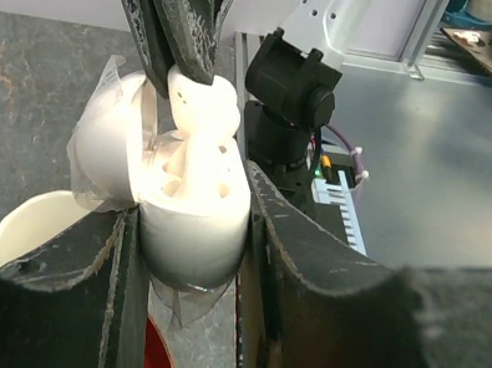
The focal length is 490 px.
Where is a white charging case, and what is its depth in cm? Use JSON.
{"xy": [191, 241], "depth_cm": 9.7}
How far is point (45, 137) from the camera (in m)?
0.545
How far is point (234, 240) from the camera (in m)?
0.100
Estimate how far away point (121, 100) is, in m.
0.114
